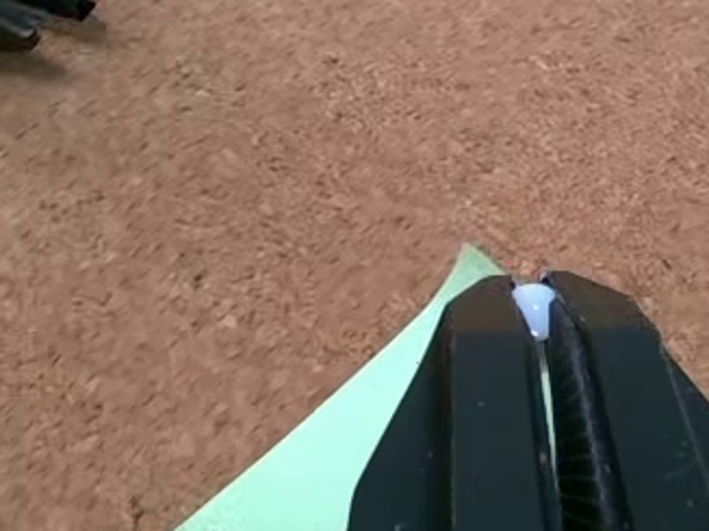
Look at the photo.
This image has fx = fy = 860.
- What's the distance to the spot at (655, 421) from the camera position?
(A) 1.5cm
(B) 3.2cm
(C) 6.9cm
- (C)
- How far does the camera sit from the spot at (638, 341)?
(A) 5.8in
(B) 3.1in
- (B)
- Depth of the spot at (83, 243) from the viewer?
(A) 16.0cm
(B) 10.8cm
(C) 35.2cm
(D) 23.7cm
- (A)
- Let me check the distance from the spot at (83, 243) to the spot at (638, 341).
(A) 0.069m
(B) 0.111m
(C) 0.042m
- (B)
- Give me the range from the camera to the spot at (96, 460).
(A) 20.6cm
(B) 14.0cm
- (B)
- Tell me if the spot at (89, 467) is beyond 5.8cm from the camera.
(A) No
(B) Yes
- (B)
